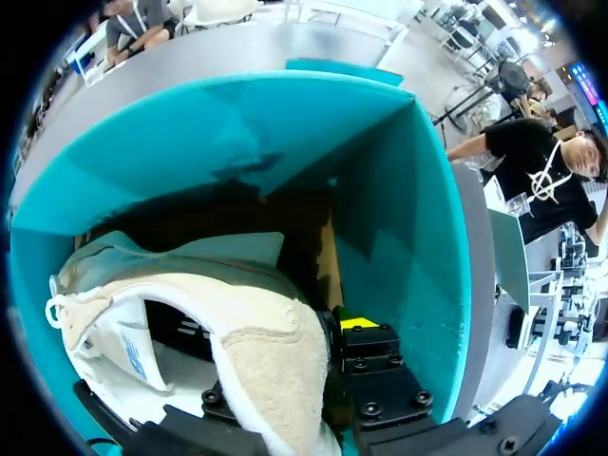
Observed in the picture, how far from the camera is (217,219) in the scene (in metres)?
0.167

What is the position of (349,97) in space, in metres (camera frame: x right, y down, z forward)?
(0.013, -0.055, 0.067)

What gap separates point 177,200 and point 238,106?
114 millimetres

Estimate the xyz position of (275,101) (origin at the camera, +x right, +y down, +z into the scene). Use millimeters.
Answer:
(-16, -51, 64)

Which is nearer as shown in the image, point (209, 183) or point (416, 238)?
point (416, 238)

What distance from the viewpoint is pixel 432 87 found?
146.5cm

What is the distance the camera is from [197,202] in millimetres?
152

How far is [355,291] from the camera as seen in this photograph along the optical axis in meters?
0.157

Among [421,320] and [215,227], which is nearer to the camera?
[421,320]

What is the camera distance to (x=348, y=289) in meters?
0.173

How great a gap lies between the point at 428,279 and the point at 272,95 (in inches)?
3.90

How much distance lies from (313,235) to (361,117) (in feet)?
0.395

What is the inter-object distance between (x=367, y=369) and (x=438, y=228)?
0.208ft

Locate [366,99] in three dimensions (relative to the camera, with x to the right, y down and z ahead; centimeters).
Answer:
(2.0, -5.6, 6.8)

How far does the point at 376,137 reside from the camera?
0.321 feet

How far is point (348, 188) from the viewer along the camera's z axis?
14.8 cm

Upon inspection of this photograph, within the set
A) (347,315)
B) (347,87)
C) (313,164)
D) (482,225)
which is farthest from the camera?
(482,225)

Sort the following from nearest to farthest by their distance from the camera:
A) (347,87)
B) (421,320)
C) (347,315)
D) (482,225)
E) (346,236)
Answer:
1. (347,87)
2. (421,320)
3. (347,315)
4. (346,236)
5. (482,225)

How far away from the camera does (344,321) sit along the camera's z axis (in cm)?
9.9

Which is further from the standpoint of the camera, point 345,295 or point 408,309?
point 345,295

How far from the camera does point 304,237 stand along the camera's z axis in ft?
0.599

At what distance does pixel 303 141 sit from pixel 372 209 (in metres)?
0.057

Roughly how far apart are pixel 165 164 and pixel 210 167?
28 mm
